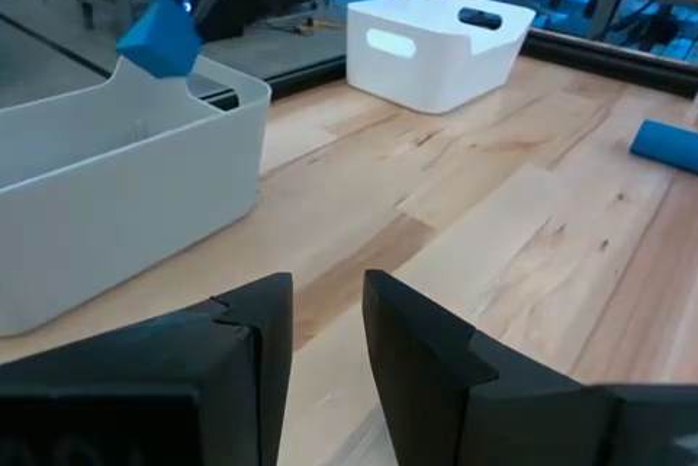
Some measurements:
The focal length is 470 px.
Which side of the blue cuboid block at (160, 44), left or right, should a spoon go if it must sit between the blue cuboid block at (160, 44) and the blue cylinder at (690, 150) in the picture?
right

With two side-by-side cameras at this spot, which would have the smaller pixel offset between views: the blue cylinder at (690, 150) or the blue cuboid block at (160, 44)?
the blue cylinder

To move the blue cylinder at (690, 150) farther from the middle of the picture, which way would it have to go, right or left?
right

